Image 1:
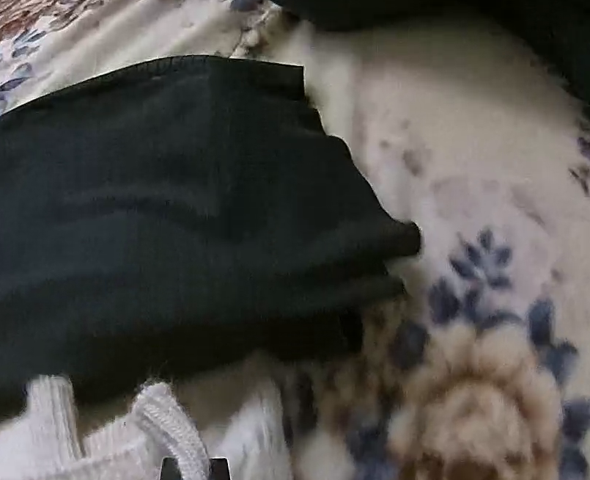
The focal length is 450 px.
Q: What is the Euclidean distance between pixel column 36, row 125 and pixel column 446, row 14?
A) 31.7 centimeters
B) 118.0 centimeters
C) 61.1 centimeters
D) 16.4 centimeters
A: A
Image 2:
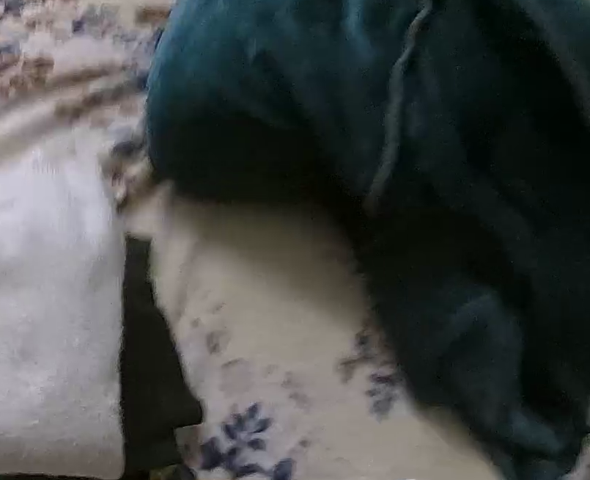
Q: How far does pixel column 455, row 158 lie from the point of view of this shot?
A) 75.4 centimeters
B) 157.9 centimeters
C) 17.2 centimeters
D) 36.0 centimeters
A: D
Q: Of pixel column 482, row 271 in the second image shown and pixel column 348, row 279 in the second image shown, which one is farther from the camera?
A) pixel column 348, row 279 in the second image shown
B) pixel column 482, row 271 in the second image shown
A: A
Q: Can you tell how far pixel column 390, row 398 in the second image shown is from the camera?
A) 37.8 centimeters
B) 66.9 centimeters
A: A
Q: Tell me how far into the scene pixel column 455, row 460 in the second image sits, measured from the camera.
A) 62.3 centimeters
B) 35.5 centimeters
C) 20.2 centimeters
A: B
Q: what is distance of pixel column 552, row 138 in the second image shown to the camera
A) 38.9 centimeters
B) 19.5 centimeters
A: A
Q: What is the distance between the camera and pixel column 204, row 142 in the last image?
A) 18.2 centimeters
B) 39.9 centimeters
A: B
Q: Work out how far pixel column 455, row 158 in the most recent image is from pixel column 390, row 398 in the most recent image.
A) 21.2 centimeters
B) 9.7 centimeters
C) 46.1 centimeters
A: A
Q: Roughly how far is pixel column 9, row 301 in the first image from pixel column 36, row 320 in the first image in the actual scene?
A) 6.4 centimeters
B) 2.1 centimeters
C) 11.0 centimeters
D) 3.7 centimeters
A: B
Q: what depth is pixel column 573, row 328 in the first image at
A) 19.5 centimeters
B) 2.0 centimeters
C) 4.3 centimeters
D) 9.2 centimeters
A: A
